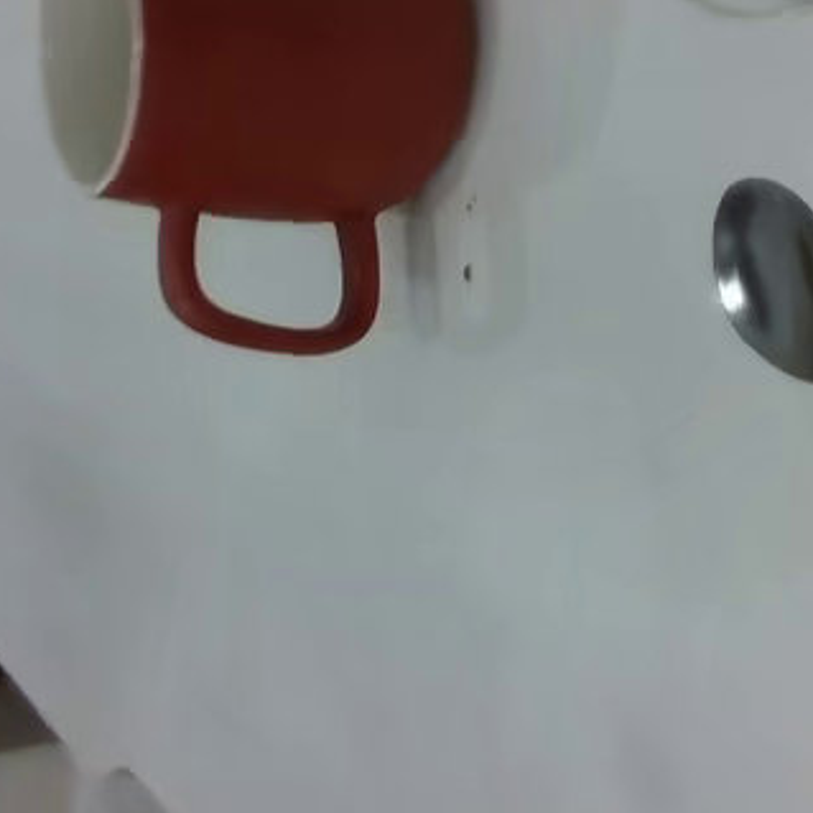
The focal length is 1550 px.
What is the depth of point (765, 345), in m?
0.194
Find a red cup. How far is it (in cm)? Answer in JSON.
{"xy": [261, 26], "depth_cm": 34.6}
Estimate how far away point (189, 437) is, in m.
0.564
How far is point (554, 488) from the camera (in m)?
0.369
